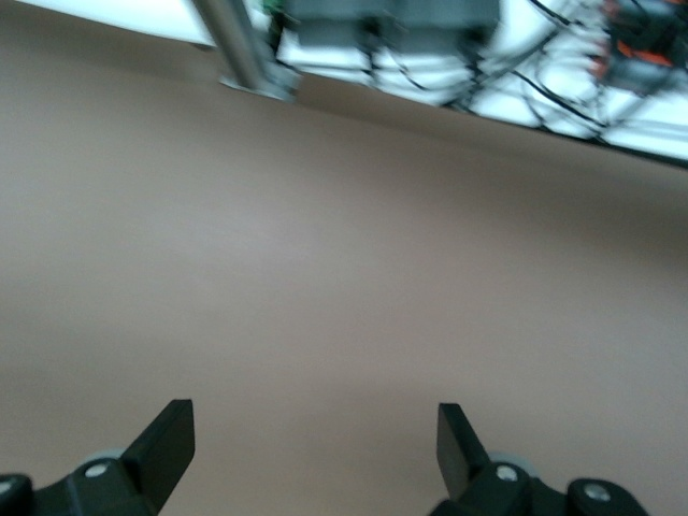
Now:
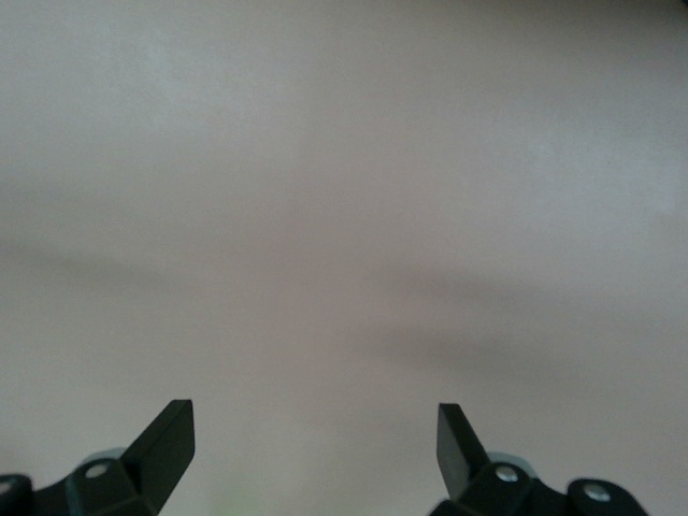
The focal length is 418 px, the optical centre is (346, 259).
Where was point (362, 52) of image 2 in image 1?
[618, 323]
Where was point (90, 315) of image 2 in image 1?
out of view
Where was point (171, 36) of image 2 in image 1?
[414, 299]
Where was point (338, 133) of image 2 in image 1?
[593, 409]
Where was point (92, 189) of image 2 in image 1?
[303, 459]
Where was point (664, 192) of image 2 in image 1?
out of view
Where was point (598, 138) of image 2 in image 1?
out of view
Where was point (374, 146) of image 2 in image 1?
[636, 427]
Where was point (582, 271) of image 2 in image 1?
out of view
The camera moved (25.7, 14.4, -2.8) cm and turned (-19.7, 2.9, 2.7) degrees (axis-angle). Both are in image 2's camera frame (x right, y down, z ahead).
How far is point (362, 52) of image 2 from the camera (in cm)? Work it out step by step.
Same point in image 1: (618, 323)
Lens distortion: small
With the camera's turn undone = (618, 323) rotated by (19.7, -2.9, -2.7) degrees = (591, 166)
Parallax in x = 591 - 362 = 229 px
Pixels from centre = 591 - 346 = 245 px
Depth = (focal length * move right - pixels from centre * move ahead) / parallax = (418 * 25.7 - 245 * (-2.8)) / 229 = (10742.6 - (-686)) / 229 = 11428.6 / 229 = 49.9 cm
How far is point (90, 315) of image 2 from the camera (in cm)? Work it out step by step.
Same point in image 1: out of view, so can't triangulate
Depth by eye ≈ 56.0 cm
